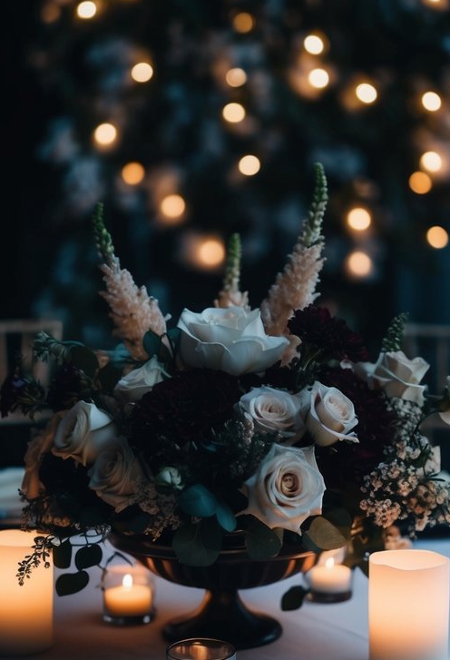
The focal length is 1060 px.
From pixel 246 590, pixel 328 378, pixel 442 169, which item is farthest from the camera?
pixel 442 169

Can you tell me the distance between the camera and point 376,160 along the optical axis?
10.3 ft

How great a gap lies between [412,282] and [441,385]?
0.40 meters

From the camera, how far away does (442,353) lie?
9.49 ft

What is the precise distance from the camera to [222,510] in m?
1.00

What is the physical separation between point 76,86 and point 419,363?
2.25 m

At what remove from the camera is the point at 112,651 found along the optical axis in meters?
1.15

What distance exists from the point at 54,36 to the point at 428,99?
1.10m

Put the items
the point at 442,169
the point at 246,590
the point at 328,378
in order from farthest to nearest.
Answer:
the point at 442,169 → the point at 246,590 → the point at 328,378

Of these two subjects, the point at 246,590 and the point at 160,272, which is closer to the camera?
the point at 246,590

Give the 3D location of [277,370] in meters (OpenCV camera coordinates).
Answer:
(0.06, 0.04, 1.13)

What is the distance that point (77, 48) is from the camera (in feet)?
10.5

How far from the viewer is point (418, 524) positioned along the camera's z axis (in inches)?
43.4

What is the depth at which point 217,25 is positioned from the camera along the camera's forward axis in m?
3.14

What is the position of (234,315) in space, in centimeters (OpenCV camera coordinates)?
(1, -2, 115)

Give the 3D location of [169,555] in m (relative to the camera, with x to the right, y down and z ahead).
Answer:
(-0.06, 0.23, 1.07)

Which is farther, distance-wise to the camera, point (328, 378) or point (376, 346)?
point (376, 346)

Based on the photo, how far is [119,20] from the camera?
311 centimetres

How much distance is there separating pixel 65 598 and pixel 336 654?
37 cm

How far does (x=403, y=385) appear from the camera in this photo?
3.77 ft

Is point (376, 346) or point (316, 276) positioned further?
point (376, 346)

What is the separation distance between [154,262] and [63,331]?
0.37m

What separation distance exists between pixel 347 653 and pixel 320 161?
2055 millimetres
